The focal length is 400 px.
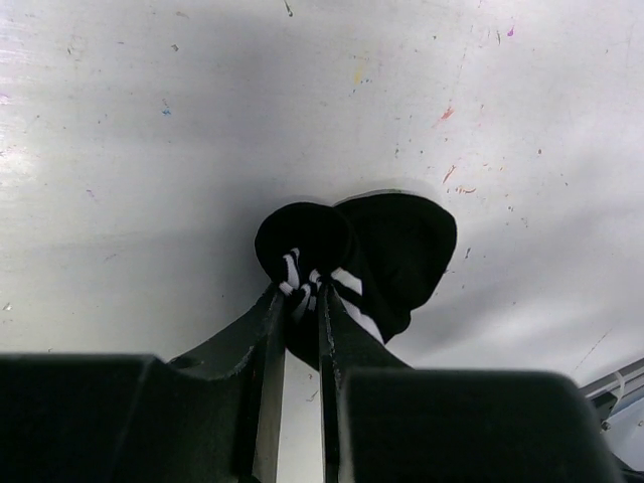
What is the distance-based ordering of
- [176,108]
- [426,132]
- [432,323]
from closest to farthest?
[176,108] → [426,132] → [432,323]

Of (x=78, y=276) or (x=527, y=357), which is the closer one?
(x=78, y=276)

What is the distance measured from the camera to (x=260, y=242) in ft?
0.465

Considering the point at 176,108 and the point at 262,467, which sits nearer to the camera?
the point at 262,467

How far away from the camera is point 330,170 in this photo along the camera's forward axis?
0.147m

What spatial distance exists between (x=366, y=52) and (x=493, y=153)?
8.6 cm

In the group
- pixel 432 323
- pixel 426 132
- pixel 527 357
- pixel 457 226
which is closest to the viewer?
pixel 426 132

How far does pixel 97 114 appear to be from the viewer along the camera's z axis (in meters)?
0.105

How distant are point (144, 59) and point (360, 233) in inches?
3.73

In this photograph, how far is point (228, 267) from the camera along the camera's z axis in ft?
0.470

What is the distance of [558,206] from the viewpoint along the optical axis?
0.231 metres

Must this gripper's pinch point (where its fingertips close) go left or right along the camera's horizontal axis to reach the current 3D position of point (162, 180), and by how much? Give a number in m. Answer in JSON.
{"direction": "left", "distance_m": 0.042}

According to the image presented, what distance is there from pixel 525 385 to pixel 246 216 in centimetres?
11.6

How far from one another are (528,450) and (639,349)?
0.534m

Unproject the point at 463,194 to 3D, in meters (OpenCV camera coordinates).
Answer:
(0.068, -0.023, 0.187)

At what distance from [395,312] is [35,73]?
0.153 m

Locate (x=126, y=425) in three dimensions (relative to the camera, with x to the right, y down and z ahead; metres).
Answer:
(-0.016, 0.015, 0.033)

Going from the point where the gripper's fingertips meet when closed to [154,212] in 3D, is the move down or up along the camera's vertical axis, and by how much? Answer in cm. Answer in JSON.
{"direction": "up", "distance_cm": 2.7}

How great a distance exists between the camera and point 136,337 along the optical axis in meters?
0.138

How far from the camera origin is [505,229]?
0.706ft

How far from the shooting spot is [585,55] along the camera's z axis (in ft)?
0.610

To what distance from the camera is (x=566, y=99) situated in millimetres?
193

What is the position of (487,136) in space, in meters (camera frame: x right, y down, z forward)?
(0.076, -0.049, 0.178)

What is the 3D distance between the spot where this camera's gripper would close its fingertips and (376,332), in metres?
0.044

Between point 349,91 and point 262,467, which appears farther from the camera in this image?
point 349,91

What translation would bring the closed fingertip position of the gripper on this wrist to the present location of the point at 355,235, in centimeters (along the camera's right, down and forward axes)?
(1.9, -2.1, 0.2)

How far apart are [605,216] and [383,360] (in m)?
0.262
